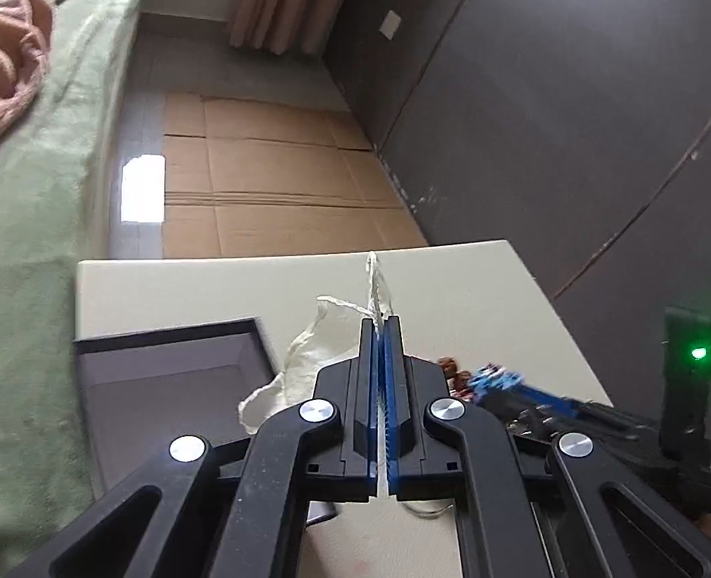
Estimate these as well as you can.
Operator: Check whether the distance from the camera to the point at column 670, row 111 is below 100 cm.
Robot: Yes.
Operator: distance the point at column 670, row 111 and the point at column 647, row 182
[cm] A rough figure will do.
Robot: 14 cm.
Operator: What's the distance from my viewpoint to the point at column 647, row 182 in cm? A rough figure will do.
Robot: 60 cm.
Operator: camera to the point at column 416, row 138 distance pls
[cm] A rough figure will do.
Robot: 116 cm.
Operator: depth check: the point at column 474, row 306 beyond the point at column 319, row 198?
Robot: No.
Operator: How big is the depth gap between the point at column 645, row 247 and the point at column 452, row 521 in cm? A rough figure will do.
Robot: 37 cm.
